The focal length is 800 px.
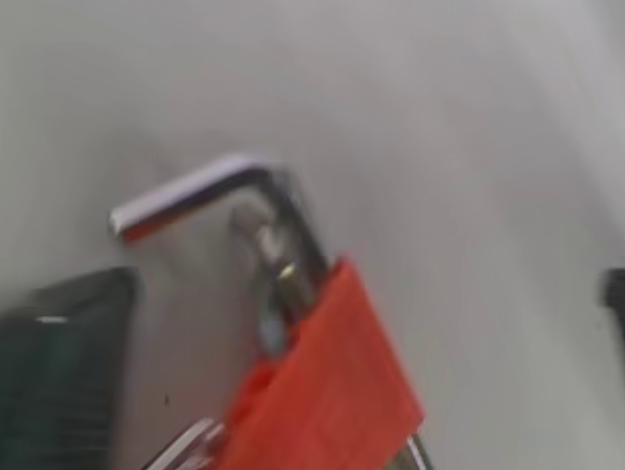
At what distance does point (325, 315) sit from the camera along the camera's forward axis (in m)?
0.11

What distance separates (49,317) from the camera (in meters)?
0.08

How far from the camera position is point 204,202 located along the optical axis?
0.12 meters

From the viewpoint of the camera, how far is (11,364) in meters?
0.07

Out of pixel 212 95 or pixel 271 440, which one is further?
pixel 212 95

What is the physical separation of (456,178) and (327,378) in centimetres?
9.7

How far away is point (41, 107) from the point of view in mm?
111

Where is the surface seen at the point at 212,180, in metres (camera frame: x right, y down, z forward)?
(-0.015, -0.008, 0.121)

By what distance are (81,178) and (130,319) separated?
0.99 inches

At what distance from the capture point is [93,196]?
0.11 metres

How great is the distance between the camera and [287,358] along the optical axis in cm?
10.5

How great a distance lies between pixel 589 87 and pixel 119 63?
0.22m

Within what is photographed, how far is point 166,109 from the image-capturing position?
0.415ft

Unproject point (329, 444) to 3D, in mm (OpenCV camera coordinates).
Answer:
(2, 28, 108)

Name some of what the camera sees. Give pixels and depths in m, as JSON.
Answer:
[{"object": "hex key holder", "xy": [303, 436], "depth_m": 0.105}]
